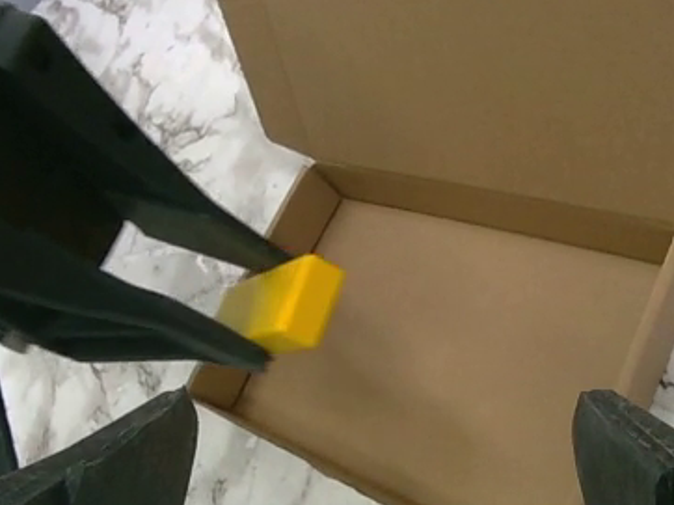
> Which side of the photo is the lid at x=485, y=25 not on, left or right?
Left.
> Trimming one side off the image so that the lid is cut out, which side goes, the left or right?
Right.
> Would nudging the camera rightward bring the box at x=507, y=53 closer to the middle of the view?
Yes.
